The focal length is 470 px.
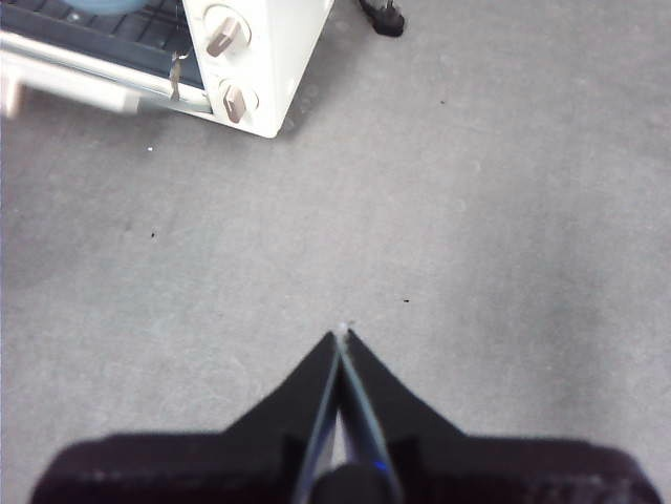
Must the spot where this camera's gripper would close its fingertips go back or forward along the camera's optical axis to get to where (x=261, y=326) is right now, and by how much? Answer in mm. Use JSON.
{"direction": "forward", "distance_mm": 293}

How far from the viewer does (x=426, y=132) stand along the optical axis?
0.532 m

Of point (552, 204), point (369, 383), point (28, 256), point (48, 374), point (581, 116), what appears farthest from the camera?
point (581, 116)

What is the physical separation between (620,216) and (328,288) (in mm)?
327

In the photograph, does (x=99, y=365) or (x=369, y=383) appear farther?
(x=99, y=365)

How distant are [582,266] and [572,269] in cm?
1.2

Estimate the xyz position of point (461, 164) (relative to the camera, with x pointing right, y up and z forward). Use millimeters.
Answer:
(129, 94, 519)

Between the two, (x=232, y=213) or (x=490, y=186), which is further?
(x=490, y=186)

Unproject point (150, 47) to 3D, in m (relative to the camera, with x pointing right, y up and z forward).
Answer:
(-0.177, 0.185, 0.434)

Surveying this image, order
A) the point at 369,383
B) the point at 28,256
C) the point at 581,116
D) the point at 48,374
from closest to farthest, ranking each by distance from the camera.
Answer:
the point at 369,383, the point at 48,374, the point at 28,256, the point at 581,116

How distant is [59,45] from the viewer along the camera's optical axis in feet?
1.463

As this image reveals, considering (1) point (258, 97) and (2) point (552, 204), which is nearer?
(1) point (258, 97)

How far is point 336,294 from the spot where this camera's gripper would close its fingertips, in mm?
313

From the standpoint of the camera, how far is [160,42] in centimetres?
44.0

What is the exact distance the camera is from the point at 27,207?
1.464 feet

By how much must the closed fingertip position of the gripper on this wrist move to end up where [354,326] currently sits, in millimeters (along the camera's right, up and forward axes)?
(10, -44, 302)

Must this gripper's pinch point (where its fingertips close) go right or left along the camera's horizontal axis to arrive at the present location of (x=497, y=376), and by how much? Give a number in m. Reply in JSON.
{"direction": "right", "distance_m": 0.140}

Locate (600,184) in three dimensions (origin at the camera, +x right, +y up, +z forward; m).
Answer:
(0.284, 0.073, 0.526)

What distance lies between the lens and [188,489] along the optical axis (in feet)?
0.173

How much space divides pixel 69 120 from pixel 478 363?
473 millimetres

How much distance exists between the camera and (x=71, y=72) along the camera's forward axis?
46.3 centimetres

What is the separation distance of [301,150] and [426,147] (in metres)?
0.138

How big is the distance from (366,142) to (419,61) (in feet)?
0.455

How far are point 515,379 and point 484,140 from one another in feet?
0.863

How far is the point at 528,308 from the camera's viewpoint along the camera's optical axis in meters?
0.461

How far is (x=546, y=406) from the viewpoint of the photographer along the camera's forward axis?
425 millimetres

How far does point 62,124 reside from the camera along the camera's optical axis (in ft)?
1.592
